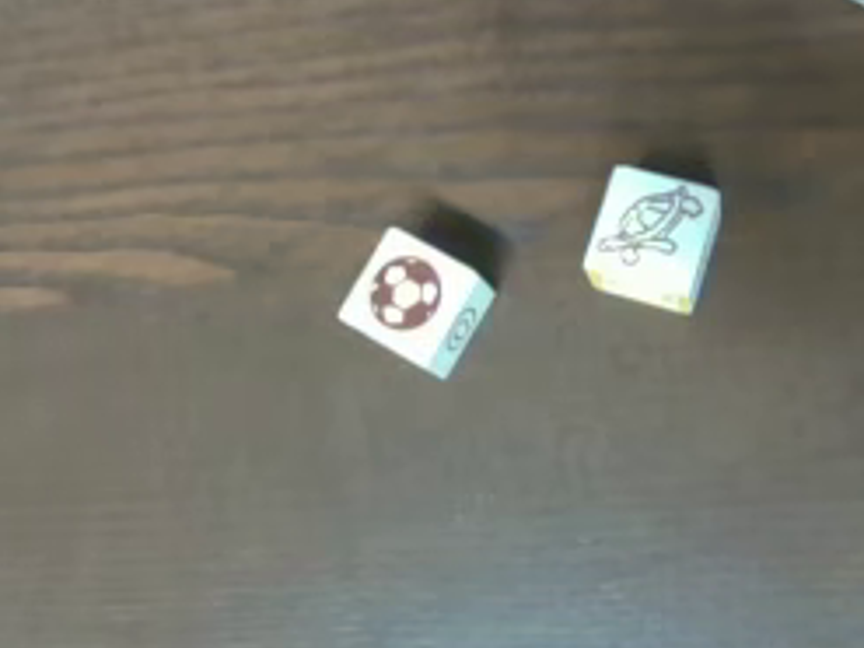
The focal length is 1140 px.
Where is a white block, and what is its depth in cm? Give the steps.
Location: (418, 302)
Edge pixels: (365, 271), (474, 334)
Size in pixels = sqrt((474 - 365)^2 + (334 - 271)^2) = 126 px
Actual size: about 3.6 cm
Distance from the camera = focal length * actual size / size in pixels = 1140 * 3.6 / 126 = 32.6 cm
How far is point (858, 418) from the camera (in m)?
0.31
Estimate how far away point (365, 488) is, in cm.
34.0
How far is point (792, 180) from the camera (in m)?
0.33
